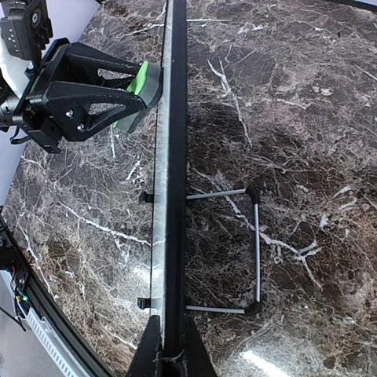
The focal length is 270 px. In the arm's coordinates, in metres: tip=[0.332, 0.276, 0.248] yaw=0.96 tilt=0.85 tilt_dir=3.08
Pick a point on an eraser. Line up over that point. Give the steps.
Eraser: at (141, 78)
Spot straight below the gripper: (273, 275)
Offset right in the picture ≈ -0.055 m
Offset up in the picture ≈ 0.160 m
Picture right, in the arm's axes = (cos(yaw), sin(yaw)) = (cos(0.96), sin(0.96)) = (0.574, 0.819)
Picture up, in the arm's axes = (-sin(yaw), cos(yaw)) = (-0.819, 0.574)
Move = offset right × picture right + offset up × picture up = -0.055 × (0.574, 0.819) + 0.160 × (-0.819, 0.574) = (-0.163, 0.047) m
Target = tip + move = (0.332, 0.276) + (-0.163, 0.047) = (0.169, 0.323) m
Distance to move = √((-0.163)² + 0.047²) = 0.170 m
Already lined up (within 0.02 m)? 0.170 ≥ 0.02, so no
